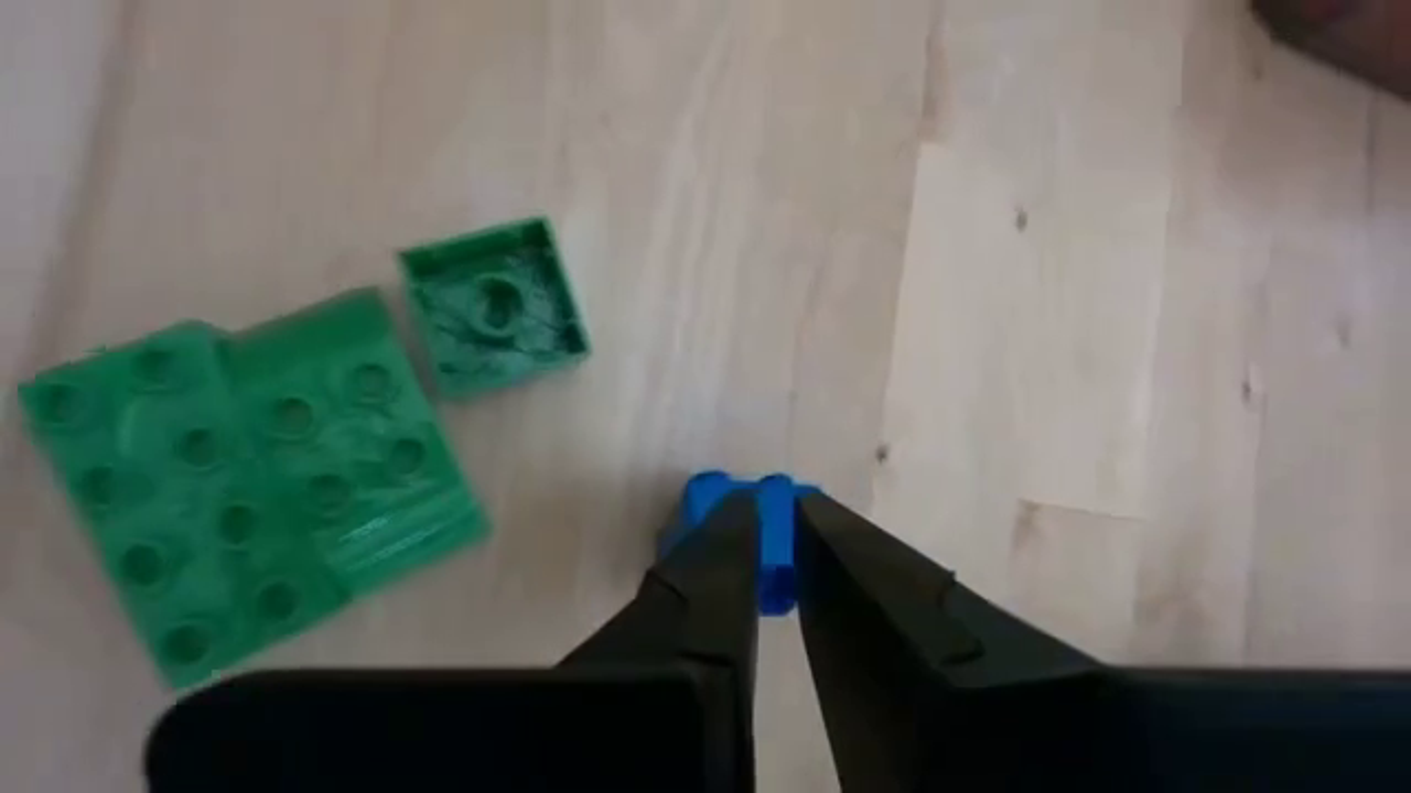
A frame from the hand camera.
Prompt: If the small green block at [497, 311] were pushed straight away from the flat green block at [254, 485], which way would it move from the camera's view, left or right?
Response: right

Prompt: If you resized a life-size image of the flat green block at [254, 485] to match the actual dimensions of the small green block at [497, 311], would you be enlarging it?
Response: no

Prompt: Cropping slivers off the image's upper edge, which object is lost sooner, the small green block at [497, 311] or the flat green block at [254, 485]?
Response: the small green block

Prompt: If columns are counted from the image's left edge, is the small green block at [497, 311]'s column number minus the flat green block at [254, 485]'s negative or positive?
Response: positive

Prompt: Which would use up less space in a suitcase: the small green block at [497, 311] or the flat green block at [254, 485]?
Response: the small green block

